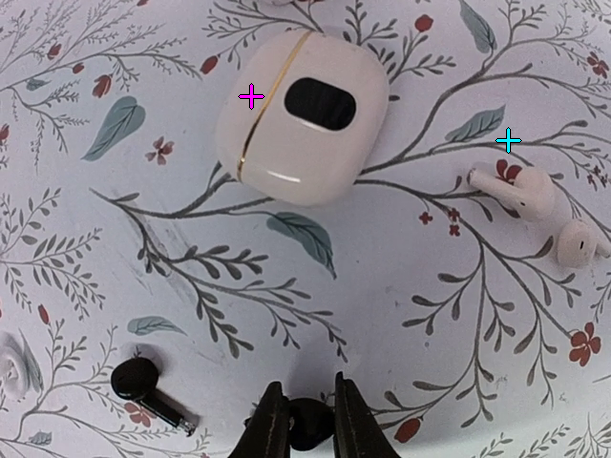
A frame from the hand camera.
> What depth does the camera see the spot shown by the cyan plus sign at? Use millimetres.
99mm.
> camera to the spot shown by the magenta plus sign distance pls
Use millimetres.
83mm.
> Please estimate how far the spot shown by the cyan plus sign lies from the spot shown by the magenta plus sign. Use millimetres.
89mm.
